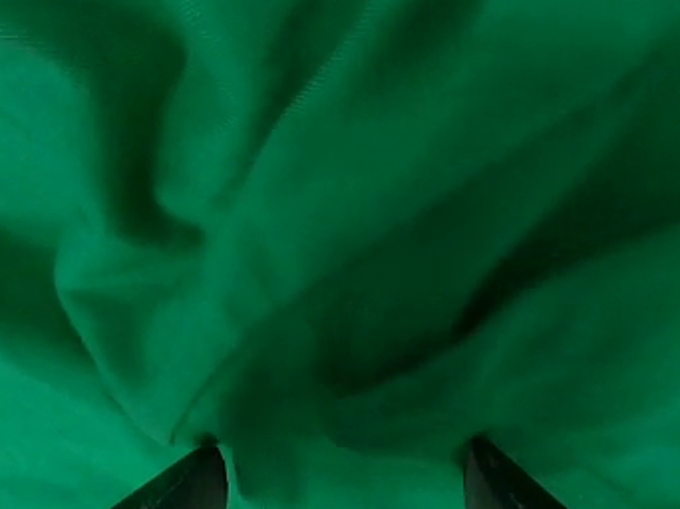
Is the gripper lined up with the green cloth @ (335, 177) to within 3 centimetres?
No
